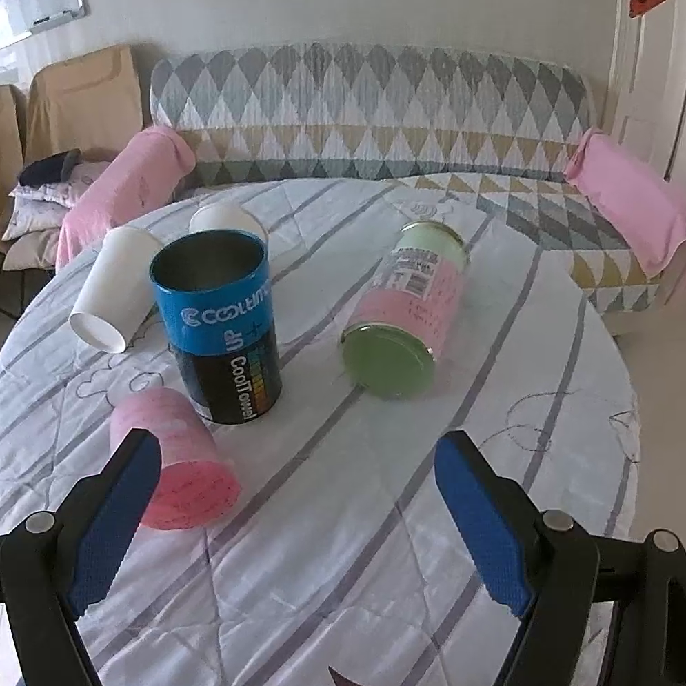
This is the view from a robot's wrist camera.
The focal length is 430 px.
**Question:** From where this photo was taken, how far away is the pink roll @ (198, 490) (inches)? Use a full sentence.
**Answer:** From the lens, the pink roll @ (198, 490) is about 7.9 in away.

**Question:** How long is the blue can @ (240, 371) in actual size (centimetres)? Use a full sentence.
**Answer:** At its longest, the blue can @ (240, 371) measures roughly 11.9 cm.

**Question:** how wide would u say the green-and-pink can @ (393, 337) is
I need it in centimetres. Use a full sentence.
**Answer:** For the green-and-pink can @ (393, 337), the width is 6.0 cm.

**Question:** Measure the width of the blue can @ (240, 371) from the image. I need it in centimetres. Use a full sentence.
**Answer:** The real width of the blue can @ (240, 371) is roughly 5.8 cm.

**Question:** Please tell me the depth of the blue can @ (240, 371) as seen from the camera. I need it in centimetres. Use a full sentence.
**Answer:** The camera sees the blue can @ (240, 371) at a depth of 23.9 cm.

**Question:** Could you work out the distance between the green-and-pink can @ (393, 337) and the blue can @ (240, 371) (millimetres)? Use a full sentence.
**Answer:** The straight-line distance between the green-and-pink can @ (393, 337) and the blue can @ (240, 371) is 91 mm.

